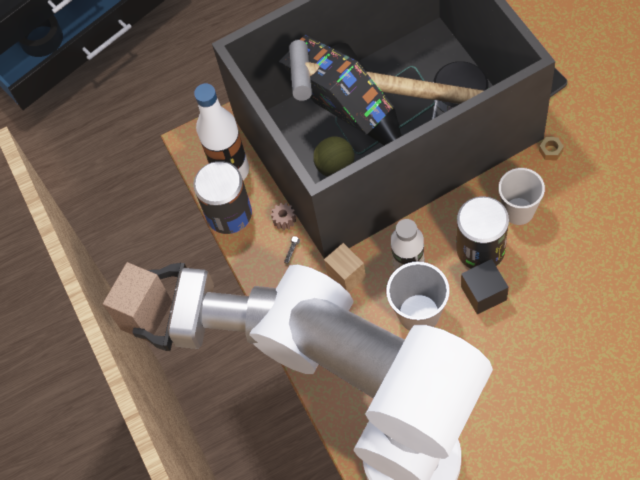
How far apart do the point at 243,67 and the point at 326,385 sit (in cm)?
50.0

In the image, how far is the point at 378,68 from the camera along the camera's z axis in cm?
197.0

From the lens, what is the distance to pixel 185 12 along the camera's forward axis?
315.4 cm

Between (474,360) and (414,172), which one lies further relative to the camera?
(414,172)

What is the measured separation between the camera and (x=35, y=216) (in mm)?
1700

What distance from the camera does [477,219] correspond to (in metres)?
1.718

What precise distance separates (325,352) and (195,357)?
4.184 feet

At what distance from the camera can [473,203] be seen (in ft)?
5.674

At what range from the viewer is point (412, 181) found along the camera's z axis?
1764mm

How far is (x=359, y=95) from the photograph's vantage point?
1.682 metres

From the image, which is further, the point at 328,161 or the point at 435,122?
the point at 328,161

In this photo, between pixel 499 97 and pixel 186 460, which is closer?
pixel 499 97

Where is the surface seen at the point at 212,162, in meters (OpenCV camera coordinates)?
(-0.163, -0.117, 1.803)

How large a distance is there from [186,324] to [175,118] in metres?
1.452

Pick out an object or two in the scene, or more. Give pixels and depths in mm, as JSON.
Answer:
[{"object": "can", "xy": [481, 231], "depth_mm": 1709}]

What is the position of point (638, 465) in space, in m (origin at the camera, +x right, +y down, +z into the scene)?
(0.443, 0.313, 1.657)

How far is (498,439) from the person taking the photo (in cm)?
169.0

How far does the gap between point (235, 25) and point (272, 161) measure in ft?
4.576
